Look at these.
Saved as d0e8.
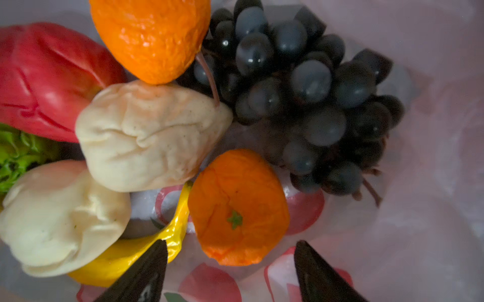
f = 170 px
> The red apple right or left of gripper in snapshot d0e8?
left
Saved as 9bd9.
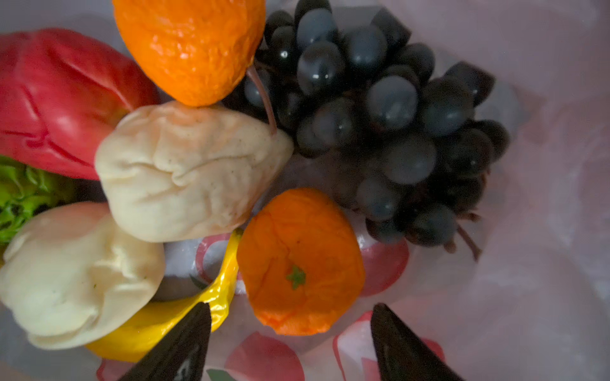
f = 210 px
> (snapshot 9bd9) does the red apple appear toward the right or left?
left
